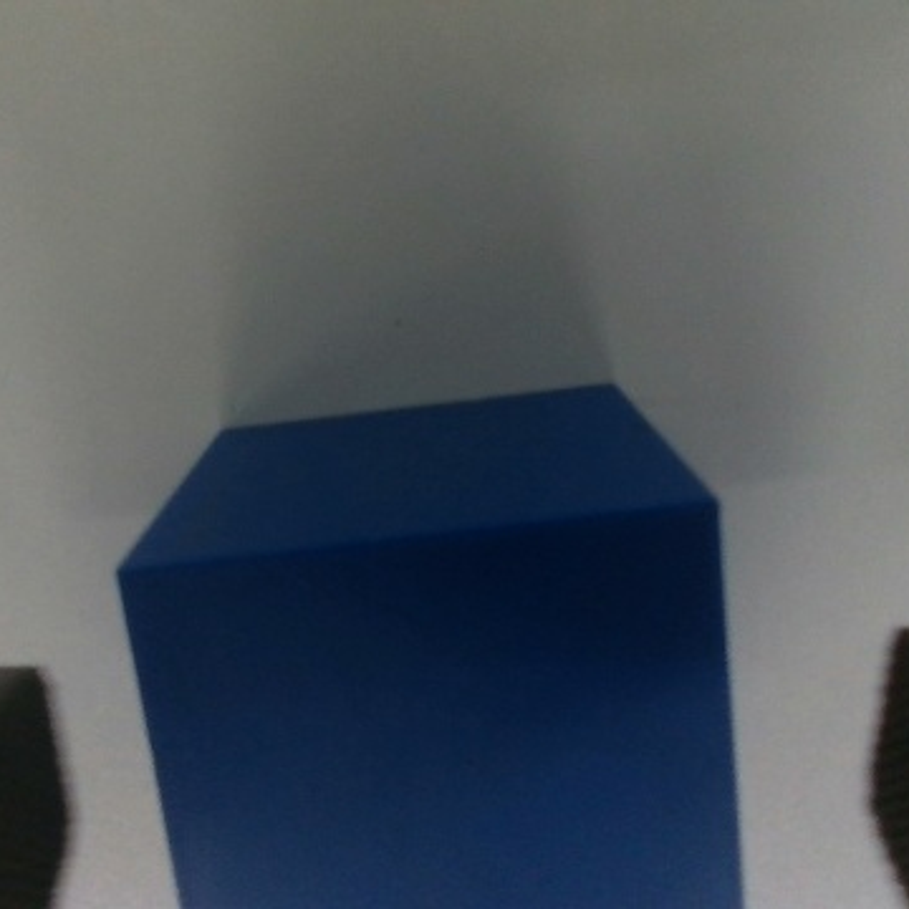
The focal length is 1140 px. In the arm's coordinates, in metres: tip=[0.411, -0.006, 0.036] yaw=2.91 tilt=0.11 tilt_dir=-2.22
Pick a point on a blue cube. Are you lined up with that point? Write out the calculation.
Blue cube: at (422, 579)
Spot straight below the gripper: (456, 752)
Error right in the image ≈ -0.004 m
Error up in the image ≈ 0.025 m
Image right, in the arm's axes = (cos(yaw), sin(yaw)) = (cos(2.91), sin(2.91)) = (-0.973, 0.230)
Image up, in the arm's axes = (-sin(yaw), cos(yaw)) = (-0.230, -0.973)
Move = error right × image right + error up × image up = -0.004 × (-0.973, 0.230) + 0.025 × (-0.230, -0.973) = (-0.002, -0.025) m
Goal = tip + move = (0.411, -0.006) + (-0.002, -0.025) = (0.409, -0.031) m
Length of the move = √((-0.002)² + (-0.025)²) = 0.025 m
Lined up (within 0.02 m)? 0.025 ≥ 0.02, so no
